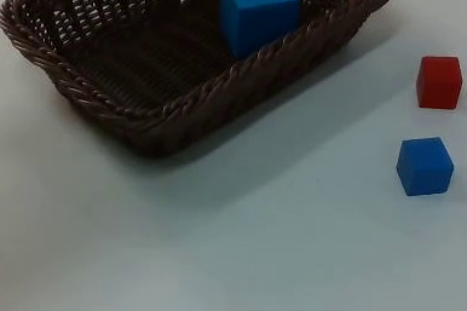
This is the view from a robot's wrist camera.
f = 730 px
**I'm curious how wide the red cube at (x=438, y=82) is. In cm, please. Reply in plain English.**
Approximately 3.2 centimetres.

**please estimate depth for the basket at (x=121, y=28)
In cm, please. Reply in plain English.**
It's about 63.6 centimetres away.

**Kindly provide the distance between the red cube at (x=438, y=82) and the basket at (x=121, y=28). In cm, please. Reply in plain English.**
26.6 centimetres

